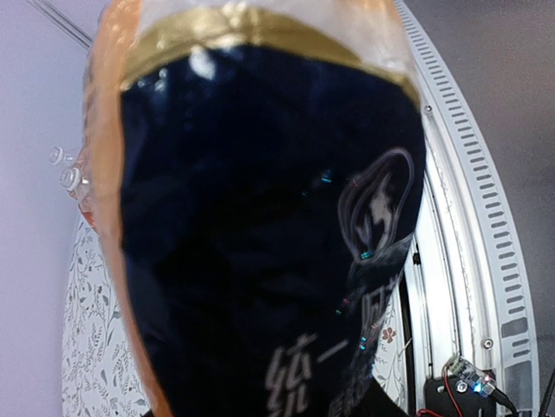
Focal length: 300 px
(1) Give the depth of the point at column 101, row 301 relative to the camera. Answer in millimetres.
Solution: Approx. 490mm
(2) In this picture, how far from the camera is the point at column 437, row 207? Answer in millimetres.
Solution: Approx. 283mm
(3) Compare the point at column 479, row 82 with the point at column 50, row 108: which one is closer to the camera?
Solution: The point at column 479, row 82
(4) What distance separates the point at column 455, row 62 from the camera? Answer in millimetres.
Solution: Approx. 327mm
